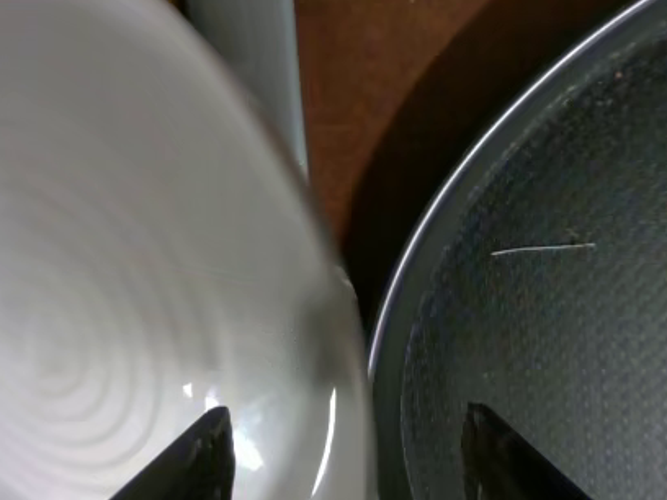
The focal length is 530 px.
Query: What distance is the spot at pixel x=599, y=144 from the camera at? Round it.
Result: 0.17 meters, roughly.
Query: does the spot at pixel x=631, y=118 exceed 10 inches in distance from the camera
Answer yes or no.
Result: No.
